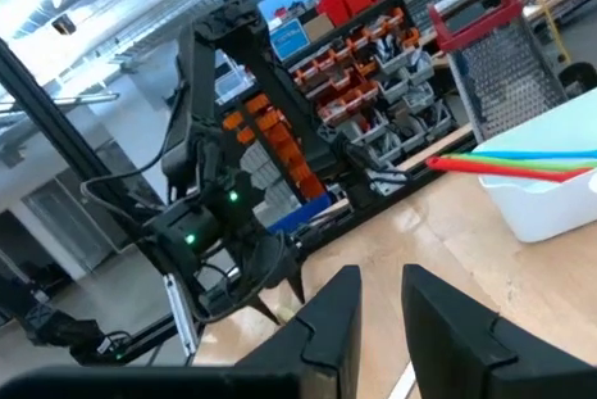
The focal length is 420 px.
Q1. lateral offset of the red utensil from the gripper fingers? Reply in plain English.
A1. The lateral offset of the red utensil from the gripper fingertips is 4.1 in right.

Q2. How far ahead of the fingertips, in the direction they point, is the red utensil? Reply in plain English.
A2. In the pointing direction, the distance still to close between the jaws and the red utensil is 14.2 in.

